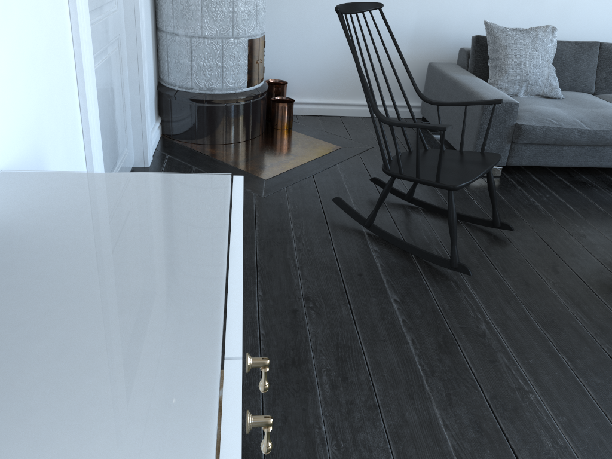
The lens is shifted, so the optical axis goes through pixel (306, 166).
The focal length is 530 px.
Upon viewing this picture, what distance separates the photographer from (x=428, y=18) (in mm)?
3937

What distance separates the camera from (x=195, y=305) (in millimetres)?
9440

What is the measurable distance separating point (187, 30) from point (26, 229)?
765cm

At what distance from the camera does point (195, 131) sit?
11.1 feet

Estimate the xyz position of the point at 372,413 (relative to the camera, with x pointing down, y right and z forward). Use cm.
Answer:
(72, 19, 154)

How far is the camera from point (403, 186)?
119 inches

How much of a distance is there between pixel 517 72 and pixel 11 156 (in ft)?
10.0

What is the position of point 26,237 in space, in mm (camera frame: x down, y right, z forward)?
(1238, -4885, 9202)

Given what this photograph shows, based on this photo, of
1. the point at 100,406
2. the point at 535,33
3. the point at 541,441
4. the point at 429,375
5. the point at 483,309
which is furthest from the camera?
the point at 100,406

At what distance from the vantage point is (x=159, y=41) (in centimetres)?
333

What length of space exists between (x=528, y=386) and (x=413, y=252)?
2.55ft

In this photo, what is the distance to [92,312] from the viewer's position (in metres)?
9.04

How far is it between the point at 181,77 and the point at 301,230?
1395 millimetres

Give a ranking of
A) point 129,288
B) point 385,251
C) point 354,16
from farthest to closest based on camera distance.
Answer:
point 129,288 > point 354,16 > point 385,251

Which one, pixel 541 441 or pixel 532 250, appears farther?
pixel 532 250

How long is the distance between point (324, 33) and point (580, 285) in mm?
2468

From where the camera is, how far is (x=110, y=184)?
1000 cm

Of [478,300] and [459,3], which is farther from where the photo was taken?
[459,3]

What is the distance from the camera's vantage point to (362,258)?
2.30 m

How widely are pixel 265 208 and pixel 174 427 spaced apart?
23.5ft

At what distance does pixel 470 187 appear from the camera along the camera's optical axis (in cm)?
305

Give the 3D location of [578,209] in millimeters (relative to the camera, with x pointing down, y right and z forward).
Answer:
(234, 1495, 2883)

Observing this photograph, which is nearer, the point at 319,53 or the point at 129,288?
the point at 319,53
